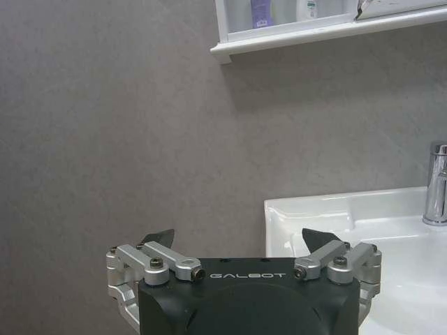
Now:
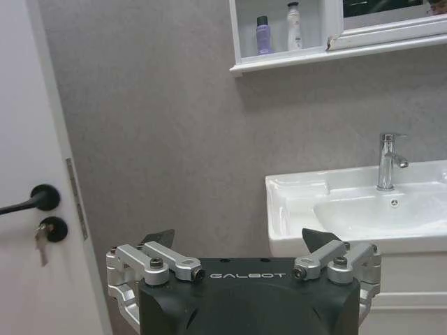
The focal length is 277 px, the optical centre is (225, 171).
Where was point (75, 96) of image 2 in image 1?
[9, 92]
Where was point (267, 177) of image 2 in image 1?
[266, 202]
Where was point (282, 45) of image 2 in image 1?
[288, 15]
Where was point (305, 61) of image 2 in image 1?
[322, 36]
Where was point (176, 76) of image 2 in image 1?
[141, 63]
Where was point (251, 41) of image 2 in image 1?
[243, 10]
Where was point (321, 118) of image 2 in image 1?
[343, 122]
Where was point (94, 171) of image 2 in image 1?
[38, 191]
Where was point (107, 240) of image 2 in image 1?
[59, 279]
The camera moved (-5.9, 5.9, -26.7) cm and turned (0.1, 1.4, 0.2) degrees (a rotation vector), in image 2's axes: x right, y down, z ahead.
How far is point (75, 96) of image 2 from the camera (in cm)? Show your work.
Same point in image 1: (9, 92)
Lens distortion: small
With the camera's turn undone = (9, 92) rotated by (-0.1, -1.4, -0.2) degrees = (-2, 92)
Disparity in x = -2 - 75 = -77 px
Pixels from centre = -2 - 225 = -227 px
Depth = (focal length * move right - pixels from centre * move ahead) / disparity = (277 * (-5.9) - (-227) * (-26.7)) / (-77) = (-1634.3 - 6060.9) / (-77) = -7695.2 / (-77) = 99.9 cm
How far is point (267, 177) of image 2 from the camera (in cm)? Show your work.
Same point in image 1: (266, 202)
Lens distortion: small
With the camera's turn undone = (266, 202) rotated by (-0.1, -1.4, -0.2) degrees = (259, 202)
Disparity in y = 202 - 177 = 25 px
Pixels from centre = 202 - 171 = 31 px
Depth = (focal length * move down - pixels from centre * move ahead) / disparity = (277 * 5.9 - 31 * (-26.7)) / 25 = (1634.3 - (-827.7)) / 25 = 2462 / 25 = 98.5 cm
